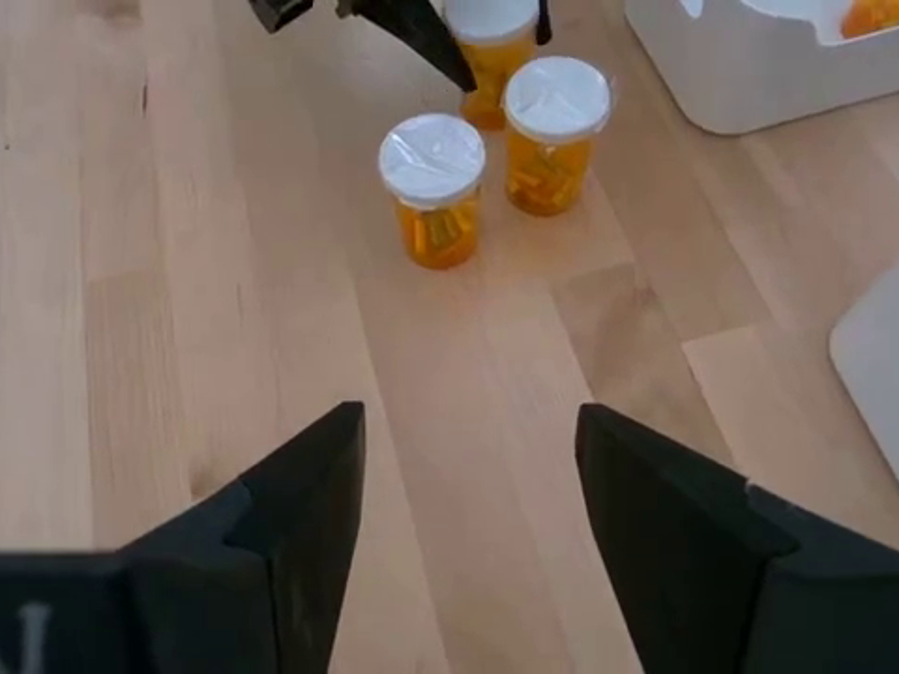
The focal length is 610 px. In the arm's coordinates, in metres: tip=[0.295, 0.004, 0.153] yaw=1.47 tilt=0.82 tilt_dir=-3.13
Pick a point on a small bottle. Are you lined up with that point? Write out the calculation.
Small bottle: pixel (431, 148)
Spot straight below the gripper: (489, 550)
Offset right in the picture: about -0.016 m
Offset up in the picture: about 0.152 m
Picture right, in the arm's axes = (cos(yaw), sin(yaw)) = (cos(1.47), sin(1.47)) = (0.101, 0.995)
Picture up, in the arm's axes = (-sin(yaw), cos(yaw)) = (-0.995, 0.101)
Move = offset right * picture right + offset up * picture up = -0.016 * (0.101, 0.995) + 0.152 * (-0.995, 0.101) = (-0.153, -0.001) m
Goal = tip + move = (0.295, 0.004) + (-0.153, -0.001) = (0.142, 0.003) m
Length of the move = sqrt((-0.153)^2 + (-0.001)^2) = 0.153 m
Lined up (within 0.02 m)? 0.153 >= 0.02, so no
